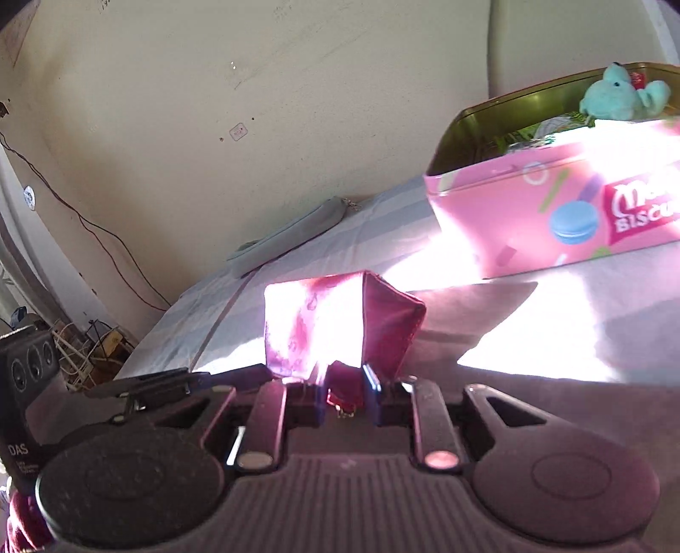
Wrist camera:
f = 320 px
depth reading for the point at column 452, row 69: 0.345 m
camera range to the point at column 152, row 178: 0.571 m
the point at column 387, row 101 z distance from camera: 0.402 m
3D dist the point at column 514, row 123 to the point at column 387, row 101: 0.185 m
